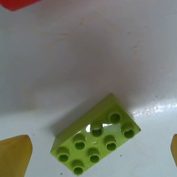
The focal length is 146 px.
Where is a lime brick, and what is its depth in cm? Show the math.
Location: (96, 140)
Opposite edges: (61, 163), (126, 111)
Span in the image = sqrt((126 - 61)^2 + (163 - 111)^2) = 83 px
Actual span: about 6.1 cm
Distance = focal length * actual span / span in the image = 146 * 6.1 / 83 = 10.7 cm
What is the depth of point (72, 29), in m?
0.102
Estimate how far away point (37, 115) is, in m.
0.118
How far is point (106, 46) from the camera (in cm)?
10.6
